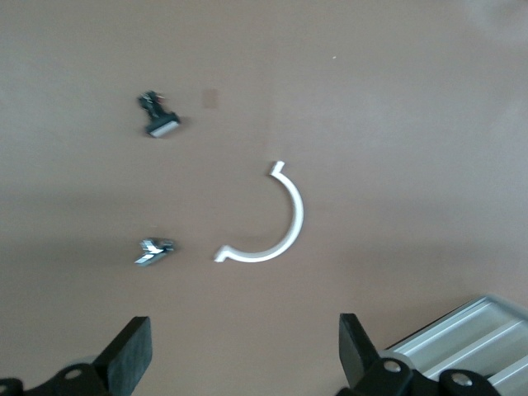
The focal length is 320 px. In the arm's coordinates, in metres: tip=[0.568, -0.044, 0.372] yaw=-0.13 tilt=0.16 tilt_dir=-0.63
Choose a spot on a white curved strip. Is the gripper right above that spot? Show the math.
White curved strip: pixel (226, 252)
Spot straight below the gripper: (228, 202)
Gap right in the picture ≈ -0.007 m
Gap up in the picture ≈ -0.082 m
Picture right, in the arm's axes = (cos(yaw), sin(yaw)) = (cos(-0.13), sin(-0.13)) = (0.992, -0.130)
Picture up, in the arm's axes = (-sin(yaw), cos(yaw)) = (0.130, 0.992)
Move = gap right × picture right + gap up × picture up = -0.007 × (0.992, -0.130) + (-0.082) × (0.130, 0.992) = (-0.018, -0.080) m
Goal = tip + move = (0.568, -0.044) + (-0.018, -0.080) = (0.550, -0.124) m
Distance to move = √((-0.018)² + (-0.080)²) = 0.082 m
Lined up (within 0.02 m)? 0.082 ≥ 0.02, so no
